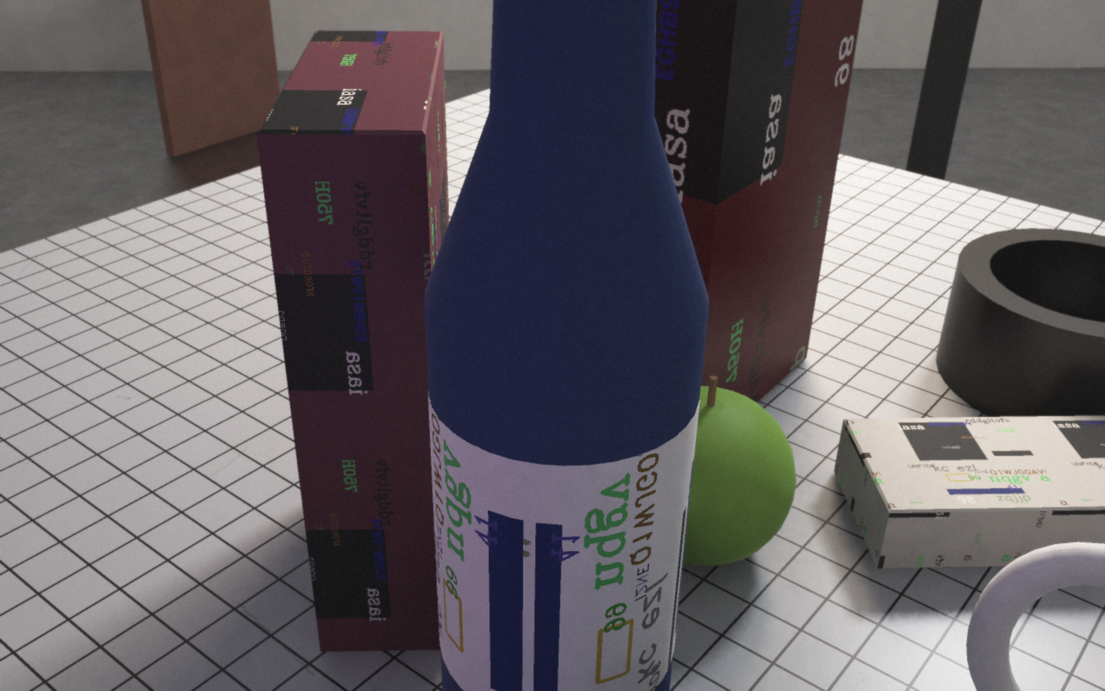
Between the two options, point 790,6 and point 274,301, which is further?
point 274,301

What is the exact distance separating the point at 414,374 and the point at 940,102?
2.425 m

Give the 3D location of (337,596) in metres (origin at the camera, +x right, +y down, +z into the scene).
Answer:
(-0.062, 0.072, 0.314)

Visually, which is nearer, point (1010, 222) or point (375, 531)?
point (375, 531)

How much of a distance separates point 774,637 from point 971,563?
0.256 feet

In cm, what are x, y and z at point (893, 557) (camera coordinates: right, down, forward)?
(11.2, 7.0, 35.9)

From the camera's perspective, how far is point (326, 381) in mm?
277

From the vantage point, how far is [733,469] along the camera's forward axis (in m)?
0.330

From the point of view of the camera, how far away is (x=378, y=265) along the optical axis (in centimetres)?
26.1

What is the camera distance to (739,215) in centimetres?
37.4

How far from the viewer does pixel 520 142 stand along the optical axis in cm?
20.0

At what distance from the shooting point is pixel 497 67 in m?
0.200

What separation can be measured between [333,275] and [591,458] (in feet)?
0.281

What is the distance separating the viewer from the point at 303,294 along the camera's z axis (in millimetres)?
264

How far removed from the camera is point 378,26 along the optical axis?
11.049ft

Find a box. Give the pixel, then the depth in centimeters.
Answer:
[361,320], 26.9 centimeters

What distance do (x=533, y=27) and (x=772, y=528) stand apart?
0.664 ft

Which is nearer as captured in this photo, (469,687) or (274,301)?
(469,687)
